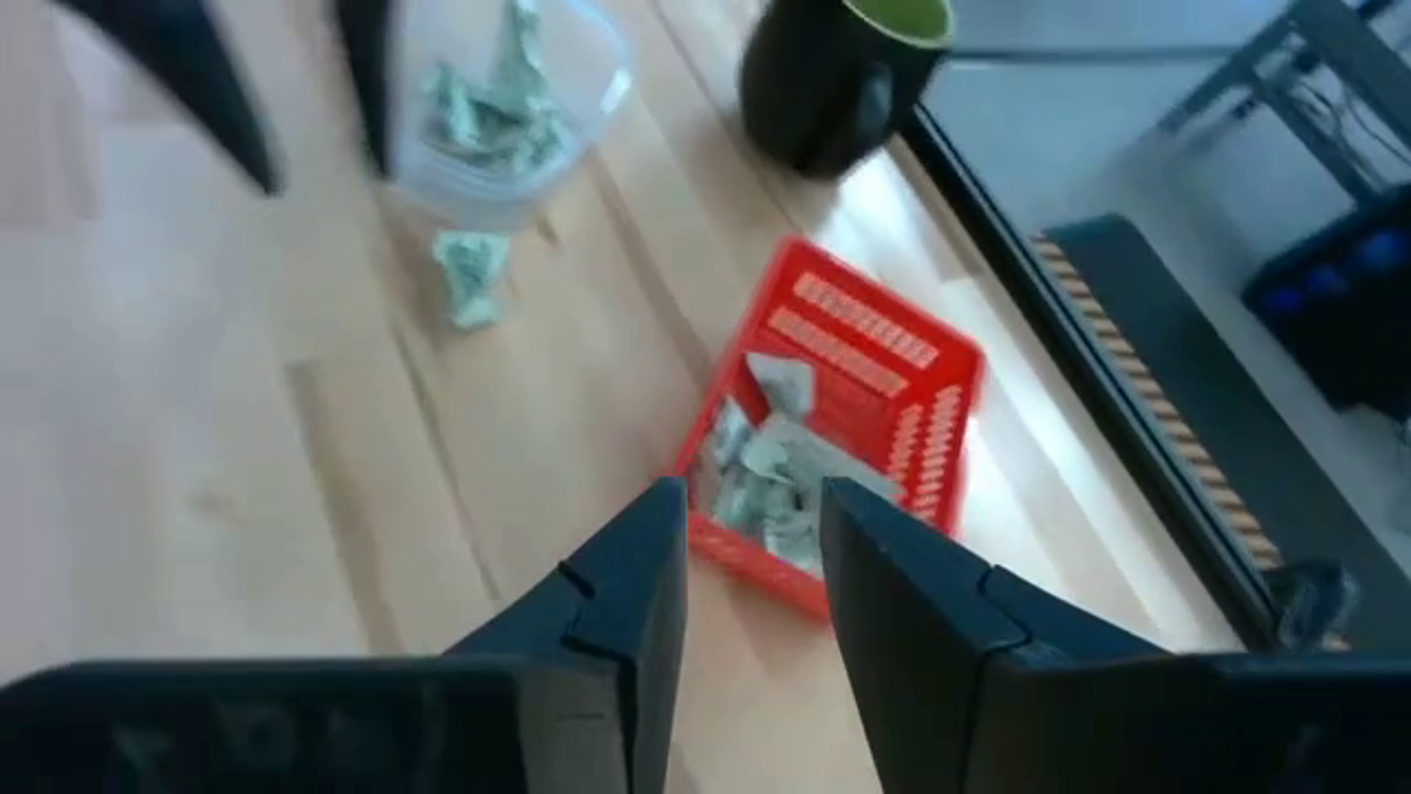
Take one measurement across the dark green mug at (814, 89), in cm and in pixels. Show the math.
True size ≈ 10.4 cm
Opposite edges: (739, 89), (924, 89)
Size in pixels = 924 - 739 = 185 px
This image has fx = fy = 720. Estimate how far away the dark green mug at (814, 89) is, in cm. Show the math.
Depth = focal length * true size / size in pixels = 720 * 10.4 / 185 = 40.5 cm
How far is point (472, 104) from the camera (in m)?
0.349
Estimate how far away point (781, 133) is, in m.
0.408
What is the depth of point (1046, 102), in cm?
238.9
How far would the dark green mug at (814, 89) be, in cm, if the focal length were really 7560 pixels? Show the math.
Depth = focal length * true size / size in pixels = 7560 * 10.4 / 185 = 425.0 cm
